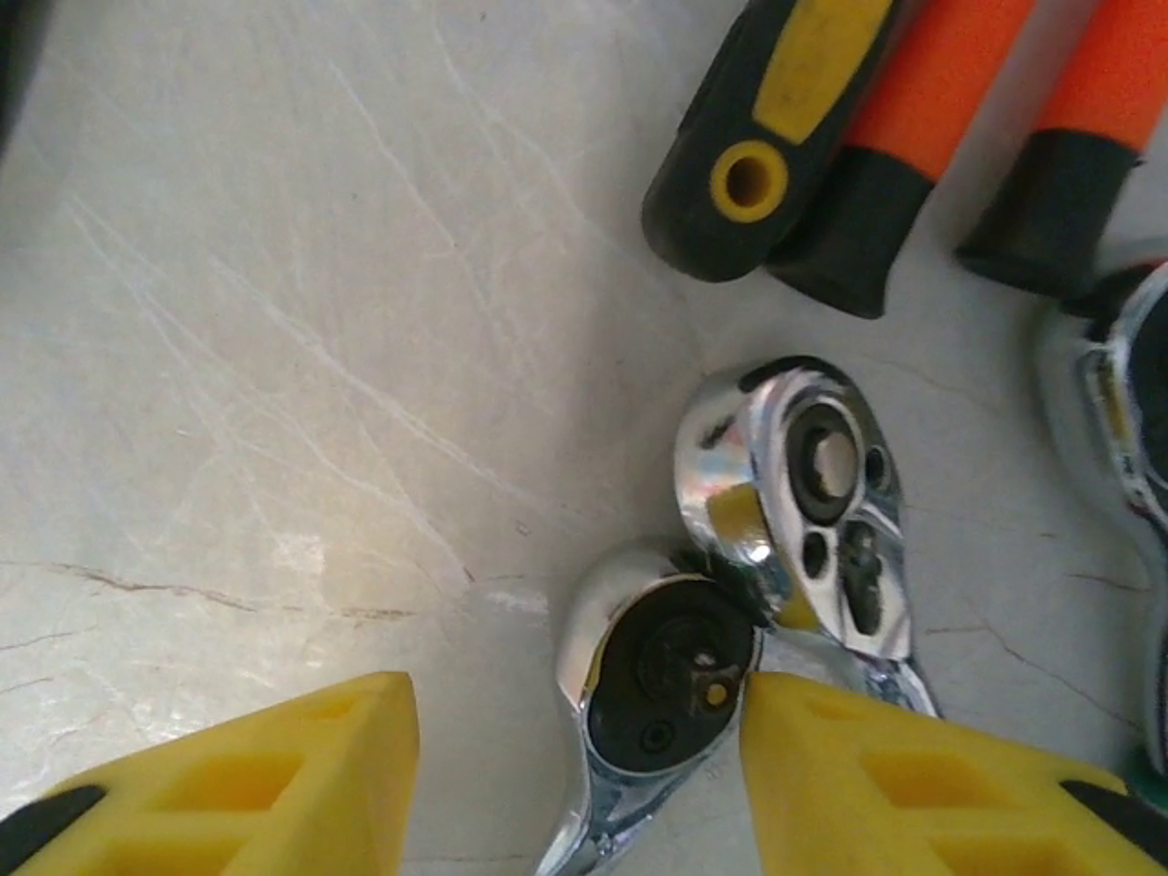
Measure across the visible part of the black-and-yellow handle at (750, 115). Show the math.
Physical size ~ 1.6 cm
Edges: (700, 90), (830, 155)
Apparent size = sqrt((830 - 700)**2 + (155 - 90)**2) = 145 px
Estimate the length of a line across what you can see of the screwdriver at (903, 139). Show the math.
Physical size ~ 1.2 cm
Edges: (858, 117), (950, 162)
Apparent size = sqrt((950 - 858)**2 + (162 - 117)**2) = 102 px
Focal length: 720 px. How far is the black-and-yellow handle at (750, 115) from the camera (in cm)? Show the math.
Depth = focal length * physical size / apparent size = 720 * 1.6 / 145 = 7.9 cm
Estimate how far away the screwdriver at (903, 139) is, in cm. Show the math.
Depth = focal length * physical size / apparent size = 720 * 1.2 / 102 = 8.5 cm
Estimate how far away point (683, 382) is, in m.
0.10
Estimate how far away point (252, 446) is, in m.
0.10
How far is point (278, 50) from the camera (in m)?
0.08
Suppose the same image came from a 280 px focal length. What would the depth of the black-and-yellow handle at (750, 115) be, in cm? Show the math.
Depth = focal length * physical size / apparent size = 280 * 1.6 / 145 = 3.1 cm
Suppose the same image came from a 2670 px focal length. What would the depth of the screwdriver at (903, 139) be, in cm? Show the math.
Depth = focal length * physical size / apparent size = 2670 * 1.2 / 102 = 31.4 cm
